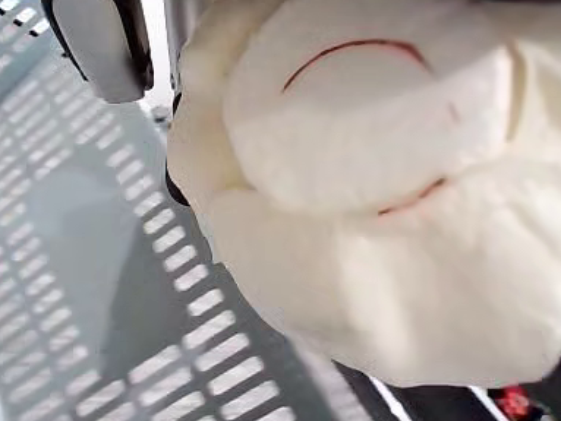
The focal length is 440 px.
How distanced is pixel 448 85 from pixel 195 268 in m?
0.20

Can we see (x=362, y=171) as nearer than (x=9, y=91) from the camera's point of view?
Yes

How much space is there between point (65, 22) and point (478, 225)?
0.10 m

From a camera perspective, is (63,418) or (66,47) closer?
(66,47)

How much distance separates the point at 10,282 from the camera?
0.28 metres

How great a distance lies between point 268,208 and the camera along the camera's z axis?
0.274 feet

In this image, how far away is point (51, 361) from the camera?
26.3 cm

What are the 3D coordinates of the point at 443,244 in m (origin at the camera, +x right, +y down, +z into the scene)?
(0.027, 0.006, 0.077)

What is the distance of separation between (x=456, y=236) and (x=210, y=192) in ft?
0.15

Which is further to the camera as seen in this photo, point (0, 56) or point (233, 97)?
point (0, 56)

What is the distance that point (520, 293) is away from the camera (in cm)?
7.5

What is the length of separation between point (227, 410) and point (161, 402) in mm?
39

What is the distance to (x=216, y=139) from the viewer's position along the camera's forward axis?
0.284 ft

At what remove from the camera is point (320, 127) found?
7.6 cm

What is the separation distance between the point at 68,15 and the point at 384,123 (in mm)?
80

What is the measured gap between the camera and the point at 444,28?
0.233 feet

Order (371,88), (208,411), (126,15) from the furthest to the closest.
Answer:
(208,411)
(126,15)
(371,88)

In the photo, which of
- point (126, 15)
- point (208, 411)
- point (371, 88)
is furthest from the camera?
point (208, 411)

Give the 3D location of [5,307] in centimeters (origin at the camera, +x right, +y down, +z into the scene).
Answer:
(-17.8, 6.2, 27.8)

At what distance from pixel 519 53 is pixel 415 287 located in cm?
4.1

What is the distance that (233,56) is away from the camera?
0.271 ft

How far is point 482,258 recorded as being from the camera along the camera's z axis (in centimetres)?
7.5

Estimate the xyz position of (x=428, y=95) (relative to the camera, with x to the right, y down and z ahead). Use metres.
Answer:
(0.023, -0.018, 0.071)
